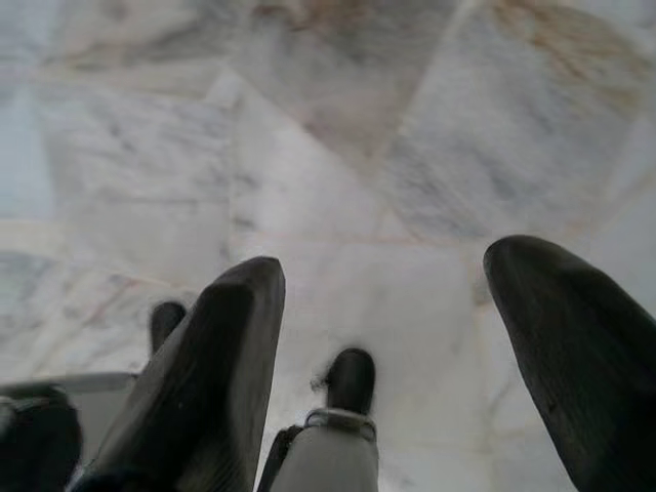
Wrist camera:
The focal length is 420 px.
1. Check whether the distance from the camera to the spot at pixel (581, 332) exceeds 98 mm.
Nope.
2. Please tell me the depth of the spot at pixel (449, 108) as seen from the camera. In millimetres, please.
650 mm.
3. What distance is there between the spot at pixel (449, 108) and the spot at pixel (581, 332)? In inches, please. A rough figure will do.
25 in.
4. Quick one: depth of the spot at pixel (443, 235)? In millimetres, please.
644 mm.
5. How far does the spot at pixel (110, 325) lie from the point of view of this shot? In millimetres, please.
693 mm.
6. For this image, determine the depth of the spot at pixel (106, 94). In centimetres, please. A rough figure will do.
76 cm.
